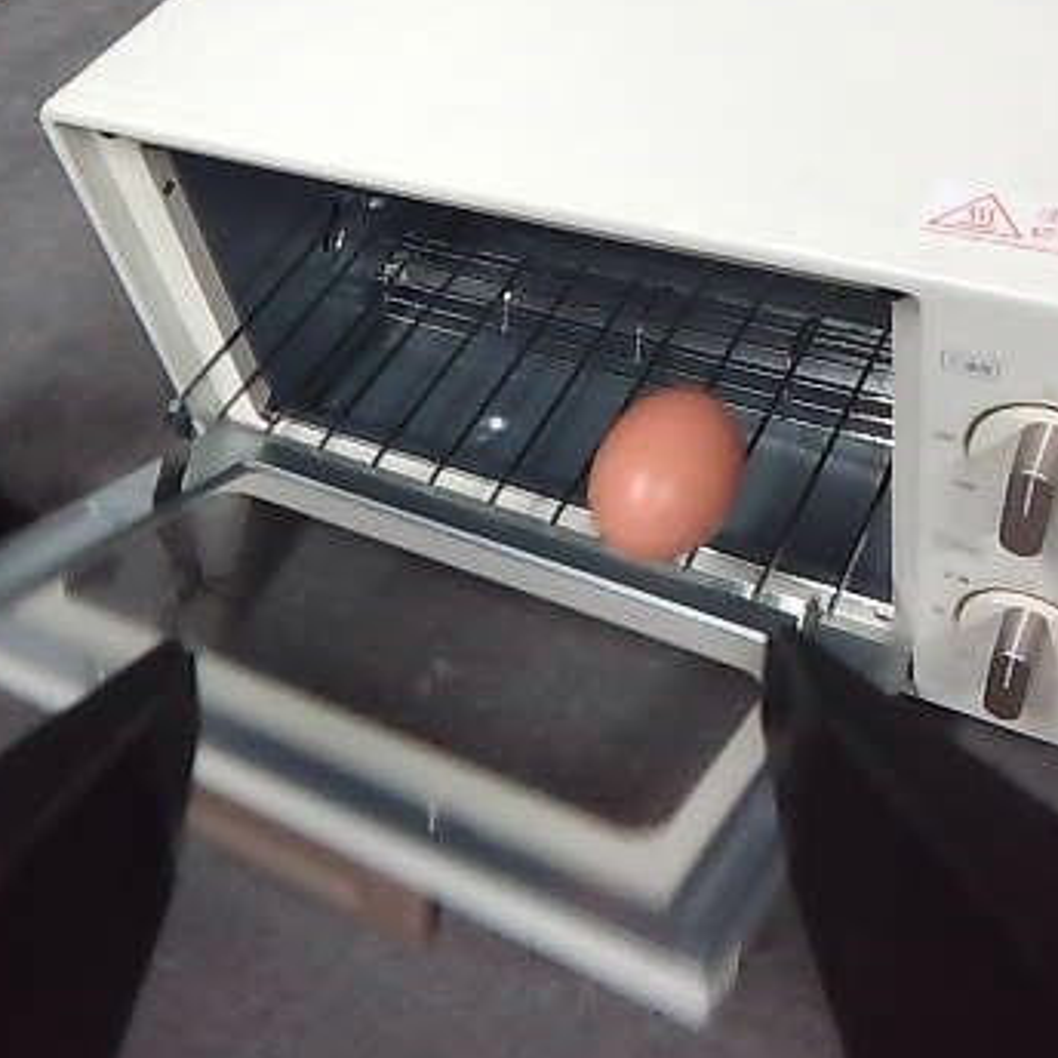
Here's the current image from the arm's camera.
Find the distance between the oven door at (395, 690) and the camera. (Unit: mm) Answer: 509
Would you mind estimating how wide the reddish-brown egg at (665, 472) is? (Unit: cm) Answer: 4.4
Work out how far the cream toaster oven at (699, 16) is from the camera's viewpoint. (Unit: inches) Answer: 16.7
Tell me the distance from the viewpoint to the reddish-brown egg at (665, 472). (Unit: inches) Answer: 16.8
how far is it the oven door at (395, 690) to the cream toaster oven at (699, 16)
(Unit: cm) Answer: 26.2
